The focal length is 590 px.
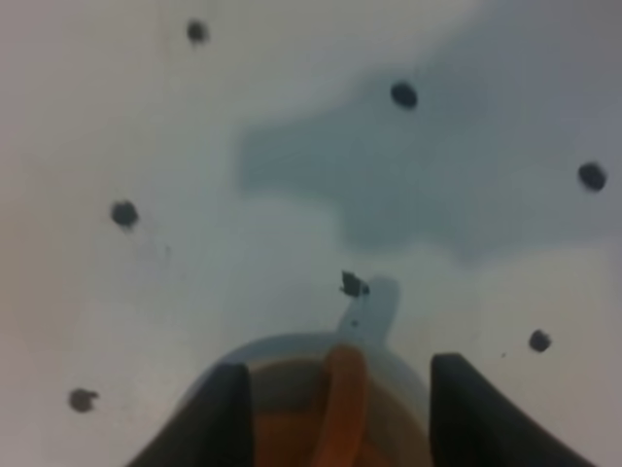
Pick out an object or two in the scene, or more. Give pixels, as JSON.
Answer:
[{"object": "handle", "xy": [342, 394]}]

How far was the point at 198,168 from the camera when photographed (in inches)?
8.21

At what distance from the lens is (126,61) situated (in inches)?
8.11

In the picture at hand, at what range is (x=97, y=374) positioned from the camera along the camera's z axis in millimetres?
216

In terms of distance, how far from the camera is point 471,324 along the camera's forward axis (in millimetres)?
213

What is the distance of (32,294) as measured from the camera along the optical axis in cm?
21.3

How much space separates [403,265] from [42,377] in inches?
5.38

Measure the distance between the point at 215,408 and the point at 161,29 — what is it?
151mm

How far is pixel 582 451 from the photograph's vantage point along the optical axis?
217 mm

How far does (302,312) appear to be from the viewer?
8.38 inches

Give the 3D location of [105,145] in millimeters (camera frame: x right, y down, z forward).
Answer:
(-73, -31, 208)

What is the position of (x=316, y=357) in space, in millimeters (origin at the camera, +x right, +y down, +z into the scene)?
(1, 45, 215)

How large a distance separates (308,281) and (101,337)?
0.077m

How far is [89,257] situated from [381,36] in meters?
0.128

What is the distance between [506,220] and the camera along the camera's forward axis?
0.685ft
